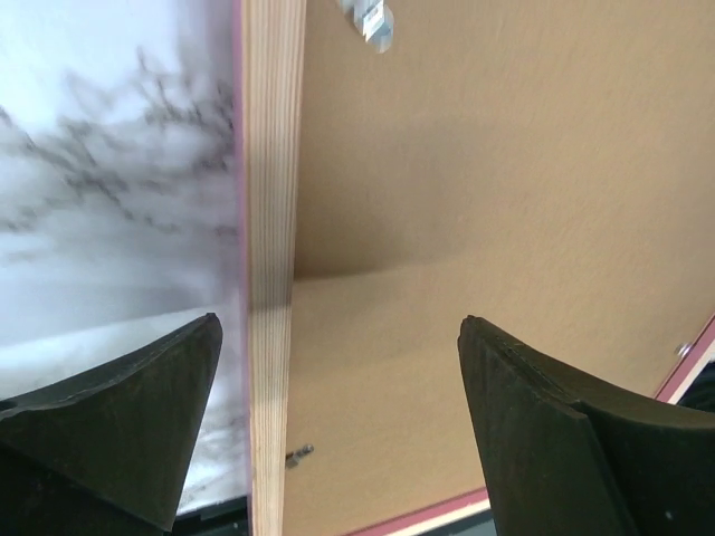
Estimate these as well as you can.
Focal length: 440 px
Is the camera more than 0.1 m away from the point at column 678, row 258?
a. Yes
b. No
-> a
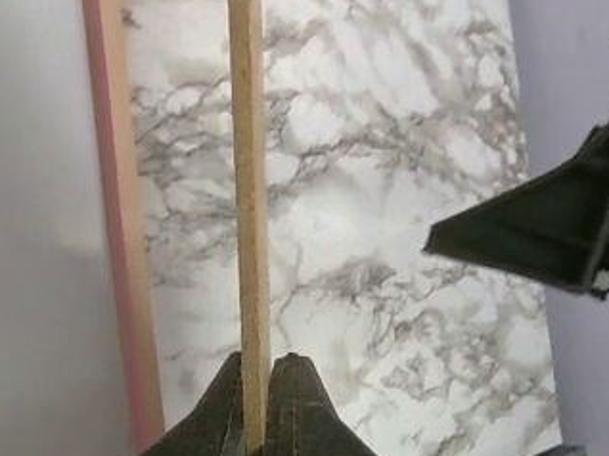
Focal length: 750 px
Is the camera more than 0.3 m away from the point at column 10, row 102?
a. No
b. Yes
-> b
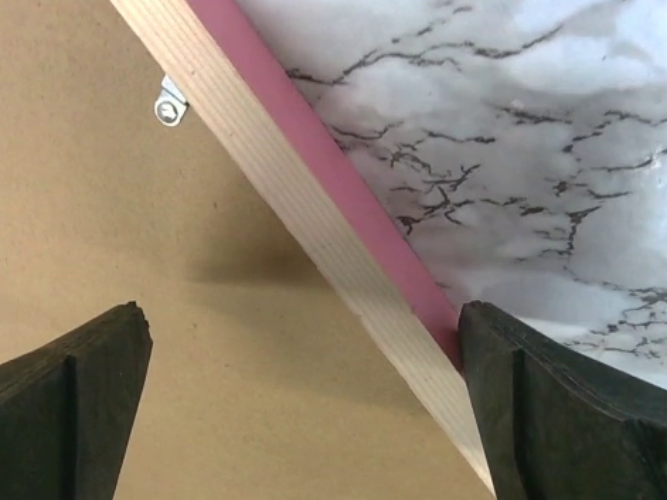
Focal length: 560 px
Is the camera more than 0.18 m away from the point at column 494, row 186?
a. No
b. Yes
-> a
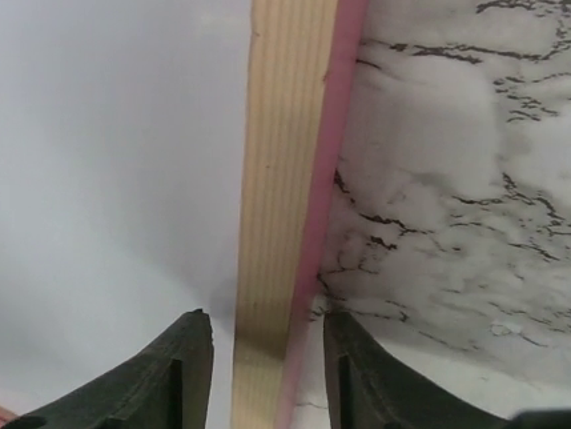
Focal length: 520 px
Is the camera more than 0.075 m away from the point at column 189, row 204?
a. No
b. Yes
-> b
